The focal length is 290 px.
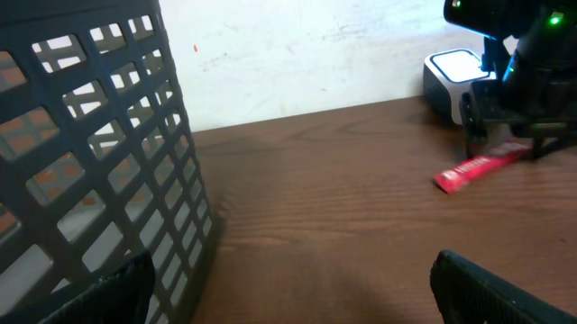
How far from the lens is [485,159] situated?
354mm

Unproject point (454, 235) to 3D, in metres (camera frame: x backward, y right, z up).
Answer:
(-0.286, 0.162, -0.071)

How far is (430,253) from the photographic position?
0.274 m

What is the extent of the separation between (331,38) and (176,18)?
0.905 feet

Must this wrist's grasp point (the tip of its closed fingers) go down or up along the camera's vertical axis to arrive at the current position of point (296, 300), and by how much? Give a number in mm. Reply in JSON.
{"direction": "down", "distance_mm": 88}

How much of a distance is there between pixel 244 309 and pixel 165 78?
0.675 feet

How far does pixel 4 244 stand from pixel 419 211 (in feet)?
1.077

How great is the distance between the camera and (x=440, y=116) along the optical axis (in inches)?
19.35

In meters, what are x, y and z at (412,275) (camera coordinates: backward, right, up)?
(-0.258, 0.108, -0.100)

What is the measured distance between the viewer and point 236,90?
57.8cm

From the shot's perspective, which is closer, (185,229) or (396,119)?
(185,229)

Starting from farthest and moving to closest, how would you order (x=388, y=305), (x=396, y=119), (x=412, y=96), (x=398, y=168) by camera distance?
(x=412, y=96) > (x=396, y=119) > (x=398, y=168) > (x=388, y=305)

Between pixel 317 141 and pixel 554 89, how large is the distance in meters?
0.303

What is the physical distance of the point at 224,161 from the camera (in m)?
0.492

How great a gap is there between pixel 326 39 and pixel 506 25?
320mm

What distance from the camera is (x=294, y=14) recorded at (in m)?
0.510

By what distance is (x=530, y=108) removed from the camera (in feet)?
0.916

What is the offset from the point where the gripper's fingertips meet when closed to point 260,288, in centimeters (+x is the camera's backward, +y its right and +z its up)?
(-17.9, -2.8, -8.5)

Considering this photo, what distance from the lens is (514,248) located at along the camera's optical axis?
26.3cm

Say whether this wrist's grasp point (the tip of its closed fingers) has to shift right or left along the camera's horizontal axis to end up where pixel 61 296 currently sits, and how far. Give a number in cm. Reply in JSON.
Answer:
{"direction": "left", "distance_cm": 5.1}

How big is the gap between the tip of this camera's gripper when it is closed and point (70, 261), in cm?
10.7

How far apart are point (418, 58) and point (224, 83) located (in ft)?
1.226

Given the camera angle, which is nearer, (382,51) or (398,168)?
(398,168)

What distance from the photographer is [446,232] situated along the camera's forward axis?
0.291 metres

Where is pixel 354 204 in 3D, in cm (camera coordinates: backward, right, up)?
(-34.7, 7.6, -5.0)

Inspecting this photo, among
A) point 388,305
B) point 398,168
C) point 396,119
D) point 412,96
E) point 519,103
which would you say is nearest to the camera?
point 388,305

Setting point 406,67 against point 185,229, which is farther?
point 406,67
